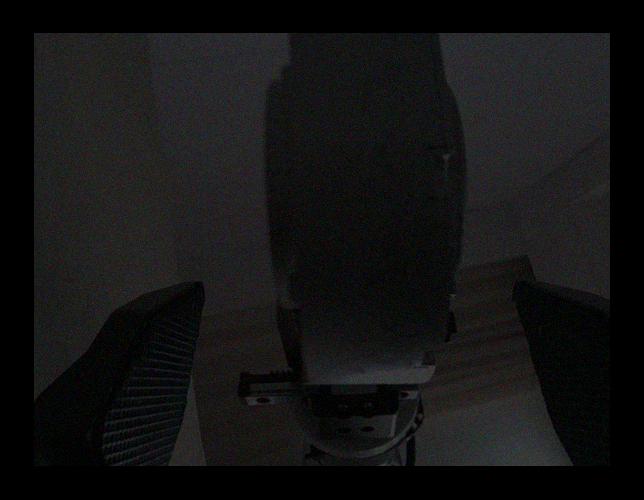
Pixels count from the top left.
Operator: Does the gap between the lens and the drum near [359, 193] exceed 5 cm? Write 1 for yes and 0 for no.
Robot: 1
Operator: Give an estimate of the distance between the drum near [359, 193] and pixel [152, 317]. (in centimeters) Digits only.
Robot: 4
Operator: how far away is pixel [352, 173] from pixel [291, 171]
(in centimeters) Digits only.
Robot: 1
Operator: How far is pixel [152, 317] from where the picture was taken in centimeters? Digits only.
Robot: 8
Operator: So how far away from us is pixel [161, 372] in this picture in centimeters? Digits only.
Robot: 8
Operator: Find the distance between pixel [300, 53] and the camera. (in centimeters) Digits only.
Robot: 8
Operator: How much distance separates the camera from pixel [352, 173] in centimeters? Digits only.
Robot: 8
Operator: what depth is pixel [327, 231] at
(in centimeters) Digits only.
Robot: 8
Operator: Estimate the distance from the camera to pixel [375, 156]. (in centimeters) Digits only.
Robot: 8
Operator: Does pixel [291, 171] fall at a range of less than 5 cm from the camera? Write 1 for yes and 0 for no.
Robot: 0
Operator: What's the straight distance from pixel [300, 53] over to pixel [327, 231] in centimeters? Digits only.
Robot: 3
